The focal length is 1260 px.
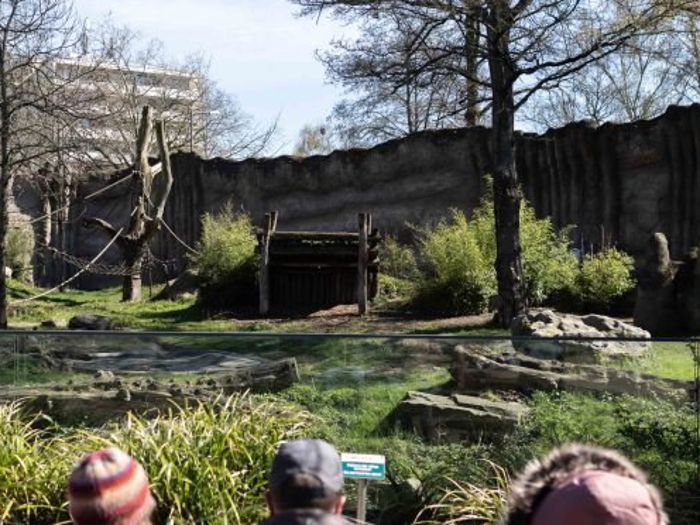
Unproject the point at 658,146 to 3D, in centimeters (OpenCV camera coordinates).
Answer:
(577, -219, 2437)

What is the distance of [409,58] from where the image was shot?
65.2 ft

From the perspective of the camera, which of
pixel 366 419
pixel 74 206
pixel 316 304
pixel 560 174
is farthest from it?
pixel 74 206

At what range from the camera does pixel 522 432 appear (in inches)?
319

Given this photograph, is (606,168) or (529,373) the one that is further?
(606,168)

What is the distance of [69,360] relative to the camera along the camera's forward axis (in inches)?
362

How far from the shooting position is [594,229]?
25325mm

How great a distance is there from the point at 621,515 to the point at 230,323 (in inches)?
686

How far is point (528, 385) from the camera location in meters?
8.53

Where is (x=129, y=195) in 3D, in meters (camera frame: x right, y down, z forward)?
(-5.49, -1.67, 30.87)

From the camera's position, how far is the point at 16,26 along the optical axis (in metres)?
20.0

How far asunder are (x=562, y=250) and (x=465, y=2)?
4.32m

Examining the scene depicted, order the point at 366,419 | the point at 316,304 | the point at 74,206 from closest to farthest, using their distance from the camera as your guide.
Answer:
the point at 366,419 < the point at 316,304 < the point at 74,206

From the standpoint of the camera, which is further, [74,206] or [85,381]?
[74,206]

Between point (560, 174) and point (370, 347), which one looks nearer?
point (370, 347)

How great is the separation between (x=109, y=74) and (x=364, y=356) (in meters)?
29.5

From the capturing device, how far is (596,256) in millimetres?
22764

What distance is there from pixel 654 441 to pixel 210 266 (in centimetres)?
1464

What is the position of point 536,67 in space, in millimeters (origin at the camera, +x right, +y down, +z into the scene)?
(2807, -2960, 19450)

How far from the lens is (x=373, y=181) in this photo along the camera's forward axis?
96.5 feet

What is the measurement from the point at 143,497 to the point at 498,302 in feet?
51.2

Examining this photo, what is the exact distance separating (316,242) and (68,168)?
12396mm

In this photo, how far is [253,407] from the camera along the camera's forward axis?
818cm
